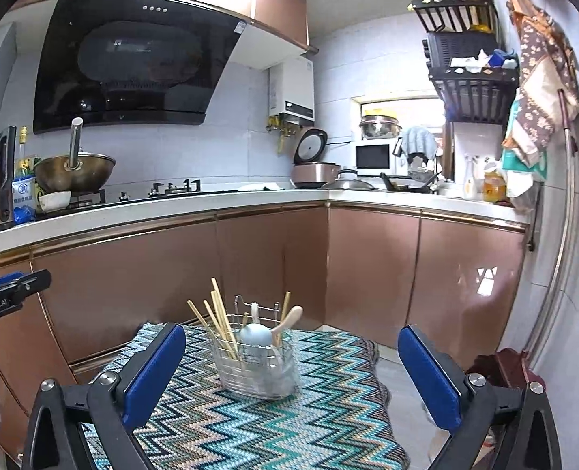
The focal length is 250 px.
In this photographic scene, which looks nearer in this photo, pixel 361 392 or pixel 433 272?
pixel 361 392

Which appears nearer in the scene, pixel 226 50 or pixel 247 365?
pixel 247 365

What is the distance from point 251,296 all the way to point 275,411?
1.870 ft

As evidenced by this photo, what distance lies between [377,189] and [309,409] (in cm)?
98.3

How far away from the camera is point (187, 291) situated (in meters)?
0.707

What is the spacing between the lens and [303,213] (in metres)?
1.062

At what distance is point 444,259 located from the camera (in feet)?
2.764

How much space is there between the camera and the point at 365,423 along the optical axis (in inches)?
12.07

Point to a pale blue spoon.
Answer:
(256, 333)

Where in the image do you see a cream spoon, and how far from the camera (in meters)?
[286, 321], 0.406 meters

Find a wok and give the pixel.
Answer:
(76, 173)

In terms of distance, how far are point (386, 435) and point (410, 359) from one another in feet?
1.057

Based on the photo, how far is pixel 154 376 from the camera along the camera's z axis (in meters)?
0.079

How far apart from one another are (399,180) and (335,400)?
1368 mm

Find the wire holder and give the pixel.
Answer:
(256, 366)

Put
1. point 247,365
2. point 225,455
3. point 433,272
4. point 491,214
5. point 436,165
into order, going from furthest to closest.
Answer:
point 436,165 > point 433,272 > point 491,214 > point 247,365 > point 225,455

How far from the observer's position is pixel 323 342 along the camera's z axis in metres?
0.549

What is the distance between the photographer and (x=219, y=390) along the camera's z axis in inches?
15.43

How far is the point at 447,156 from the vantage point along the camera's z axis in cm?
117.9

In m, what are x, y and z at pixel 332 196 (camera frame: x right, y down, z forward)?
(0.200, -0.183, 1.156)

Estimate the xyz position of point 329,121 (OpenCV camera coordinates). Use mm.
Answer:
(293, -850, 1720)
